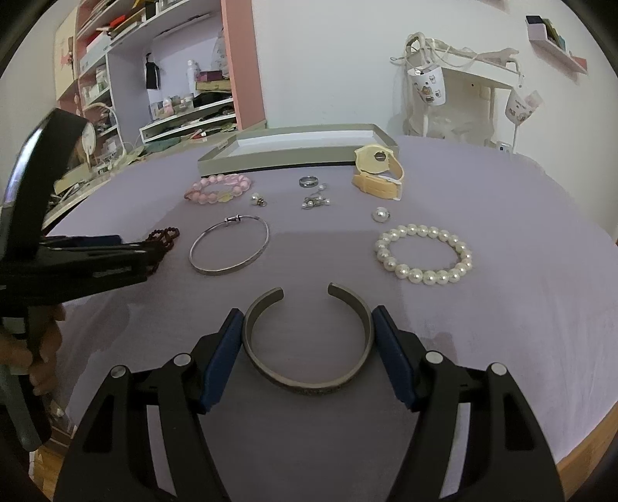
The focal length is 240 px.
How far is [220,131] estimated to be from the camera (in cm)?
74.5

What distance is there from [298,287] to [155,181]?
0.388 metres

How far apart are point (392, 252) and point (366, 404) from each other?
10.8cm

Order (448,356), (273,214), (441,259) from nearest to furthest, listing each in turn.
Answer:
(448,356)
(441,259)
(273,214)

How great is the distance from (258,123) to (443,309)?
912 millimetres

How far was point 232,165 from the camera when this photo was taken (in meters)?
0.315

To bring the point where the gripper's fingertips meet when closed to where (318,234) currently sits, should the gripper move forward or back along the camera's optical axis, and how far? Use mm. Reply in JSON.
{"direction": "forward", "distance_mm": 60}

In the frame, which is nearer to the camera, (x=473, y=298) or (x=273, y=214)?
(x=473, y=298)

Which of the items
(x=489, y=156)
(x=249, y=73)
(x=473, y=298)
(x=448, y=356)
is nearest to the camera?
(x=448, y=356)

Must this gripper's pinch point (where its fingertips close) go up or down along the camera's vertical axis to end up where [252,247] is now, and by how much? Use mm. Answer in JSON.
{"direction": "up", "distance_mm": 39}

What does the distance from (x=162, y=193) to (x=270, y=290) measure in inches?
11.42

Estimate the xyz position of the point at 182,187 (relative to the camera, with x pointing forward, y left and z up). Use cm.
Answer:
(31.3, 19.0, 9.5)

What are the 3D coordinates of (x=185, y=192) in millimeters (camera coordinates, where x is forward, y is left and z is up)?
(288, 168, 81)

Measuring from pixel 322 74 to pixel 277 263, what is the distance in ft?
2.955

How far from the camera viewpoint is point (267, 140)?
0.456 meters

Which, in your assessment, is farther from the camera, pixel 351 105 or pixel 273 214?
pixel 351 105

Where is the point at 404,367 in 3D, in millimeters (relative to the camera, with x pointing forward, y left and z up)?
(70, -33, -40)

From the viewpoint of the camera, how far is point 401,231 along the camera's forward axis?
0.576ft

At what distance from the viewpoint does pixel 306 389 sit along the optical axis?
0.092 m

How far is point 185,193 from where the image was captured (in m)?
0.278

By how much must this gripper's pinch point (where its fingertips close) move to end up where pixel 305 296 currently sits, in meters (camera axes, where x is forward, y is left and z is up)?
(0.014, 0.003, 0.009)

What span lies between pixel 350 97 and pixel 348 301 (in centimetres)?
91.8

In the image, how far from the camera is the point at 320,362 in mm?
109

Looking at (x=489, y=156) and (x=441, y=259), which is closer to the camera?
(x=441, y=259)

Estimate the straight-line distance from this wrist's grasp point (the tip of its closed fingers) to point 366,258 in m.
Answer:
0.062

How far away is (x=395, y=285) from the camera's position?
0.143m

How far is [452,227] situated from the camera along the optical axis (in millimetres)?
185
